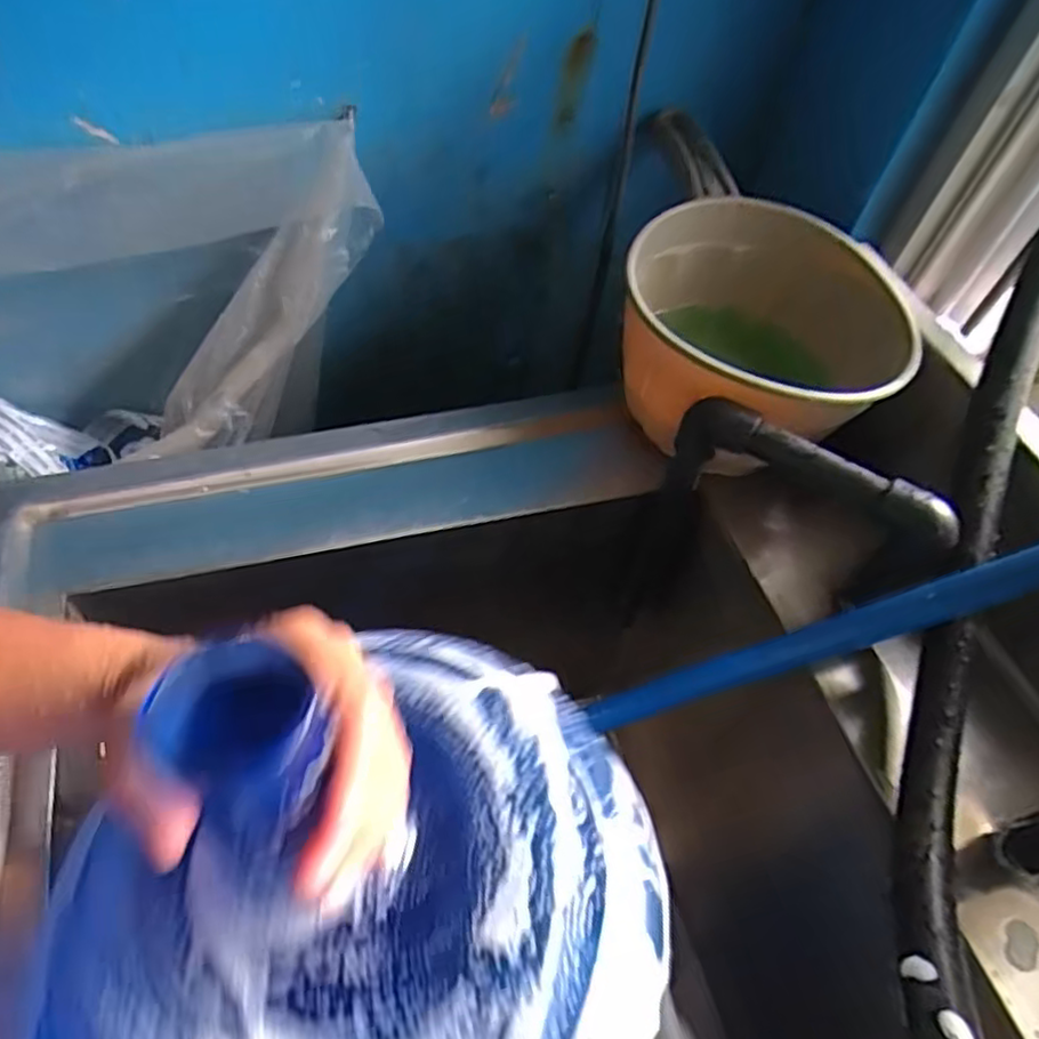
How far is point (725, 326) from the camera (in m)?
0.459
